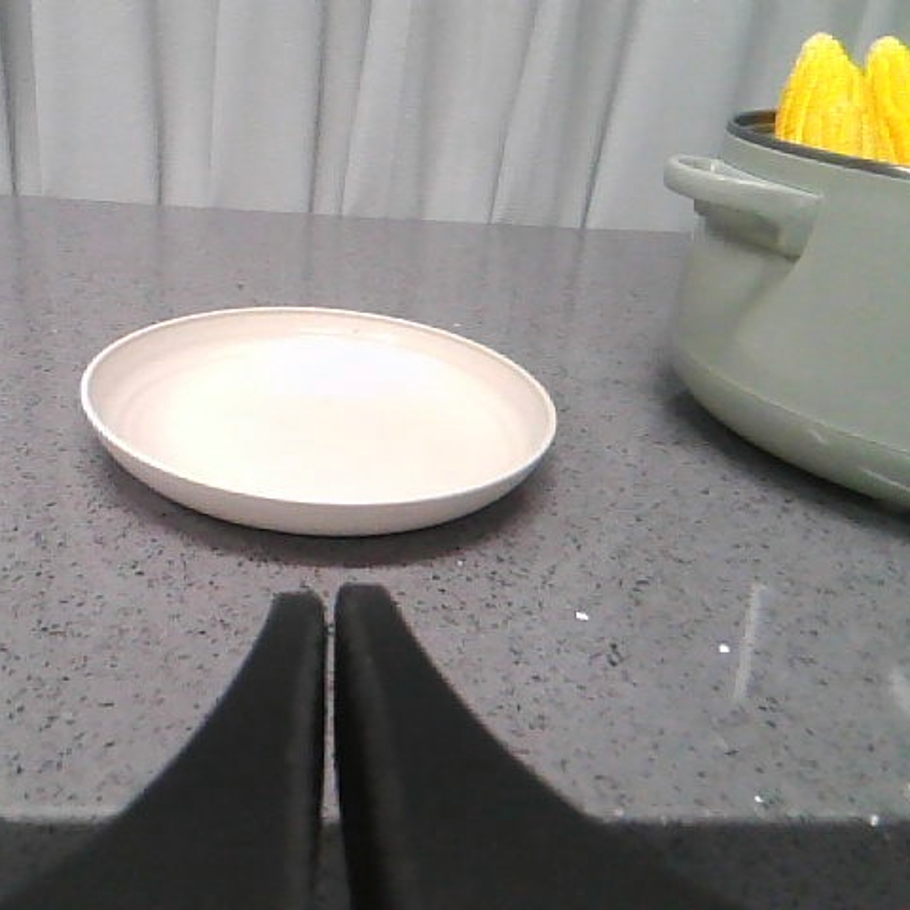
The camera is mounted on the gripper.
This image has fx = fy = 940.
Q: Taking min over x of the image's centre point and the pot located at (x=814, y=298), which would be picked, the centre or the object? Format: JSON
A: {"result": "the centre"}
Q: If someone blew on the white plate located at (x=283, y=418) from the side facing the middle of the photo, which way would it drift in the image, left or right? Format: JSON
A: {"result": "left"}
